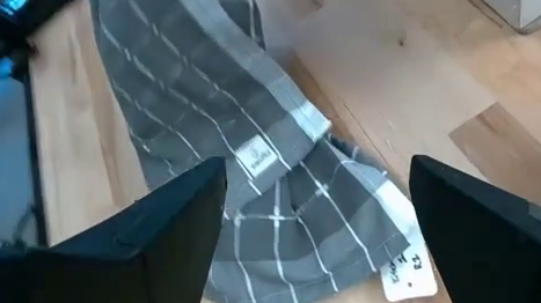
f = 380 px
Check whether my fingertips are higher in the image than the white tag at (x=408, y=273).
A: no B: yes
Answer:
B
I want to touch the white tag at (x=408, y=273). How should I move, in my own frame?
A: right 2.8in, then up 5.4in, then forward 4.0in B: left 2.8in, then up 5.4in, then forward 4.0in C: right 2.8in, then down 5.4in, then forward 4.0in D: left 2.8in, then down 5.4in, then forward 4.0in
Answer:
C
